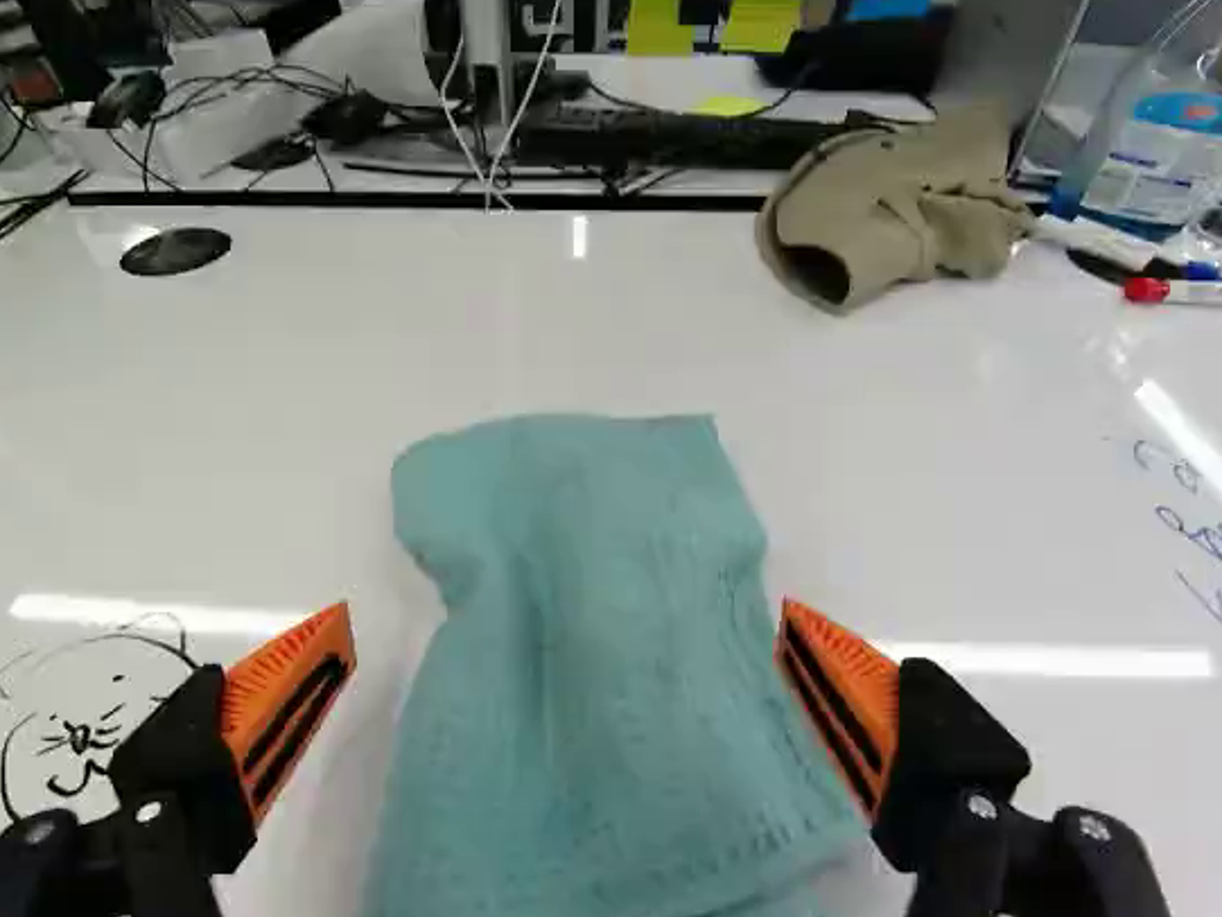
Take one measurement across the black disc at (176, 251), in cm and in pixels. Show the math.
Physical size ≈ 9.1 cm
Edges: (127, 251), (227, 251)
Apparent size = 227 − 127 = 100 px
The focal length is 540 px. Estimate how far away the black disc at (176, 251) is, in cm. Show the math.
Distance from the camera = focal length × physical size / apparent size = 540 × 9.1 / 100 = 49.1 cm
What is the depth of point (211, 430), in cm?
31.9
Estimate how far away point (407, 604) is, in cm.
24.4
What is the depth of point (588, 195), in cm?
52.9
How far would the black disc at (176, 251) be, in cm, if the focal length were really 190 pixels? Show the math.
Distance from the camera = focal length × physical size / apparent size = 190 × 9.1 / 100 = 17.3 cm
